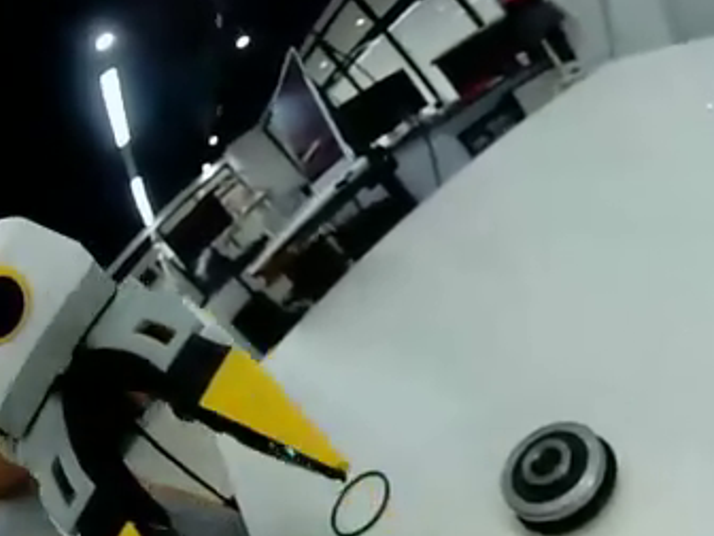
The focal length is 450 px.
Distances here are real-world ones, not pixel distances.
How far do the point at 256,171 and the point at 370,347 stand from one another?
537.9 cm

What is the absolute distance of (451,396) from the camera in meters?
0.247

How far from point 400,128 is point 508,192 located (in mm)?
2468

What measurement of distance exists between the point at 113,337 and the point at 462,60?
343.3 cm

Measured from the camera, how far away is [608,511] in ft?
0.399

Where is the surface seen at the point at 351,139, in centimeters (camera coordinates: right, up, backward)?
(-1.7, 21.8, -74.2)

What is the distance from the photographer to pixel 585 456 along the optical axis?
0.129 m

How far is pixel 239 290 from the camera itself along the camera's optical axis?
12.069 ft

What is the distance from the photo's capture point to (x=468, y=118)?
2.108 m

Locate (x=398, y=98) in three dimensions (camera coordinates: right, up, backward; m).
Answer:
(0.211, 1.107, -2.778)

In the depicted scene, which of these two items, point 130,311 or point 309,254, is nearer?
point 130,311

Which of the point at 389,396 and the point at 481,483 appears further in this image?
the point at 389,396

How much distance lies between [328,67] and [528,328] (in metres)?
4.978

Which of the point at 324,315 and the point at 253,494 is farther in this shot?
the point at 324,315

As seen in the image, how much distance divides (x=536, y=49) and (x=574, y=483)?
2576mm

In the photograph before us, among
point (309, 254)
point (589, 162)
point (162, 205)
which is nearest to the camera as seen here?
point (589, 162)

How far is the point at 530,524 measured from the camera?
13.9 cm

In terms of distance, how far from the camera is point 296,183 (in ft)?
18.097

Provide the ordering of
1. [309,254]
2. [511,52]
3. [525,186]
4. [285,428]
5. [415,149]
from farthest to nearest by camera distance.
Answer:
[309,254], [511,52], [415,149], [525,186], [285,428]

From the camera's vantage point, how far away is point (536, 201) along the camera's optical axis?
415 mm

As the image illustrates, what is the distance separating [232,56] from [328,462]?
464.0 cm

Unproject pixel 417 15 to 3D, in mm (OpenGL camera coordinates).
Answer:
(380, 2303, -3585)

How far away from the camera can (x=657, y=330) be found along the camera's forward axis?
175mm
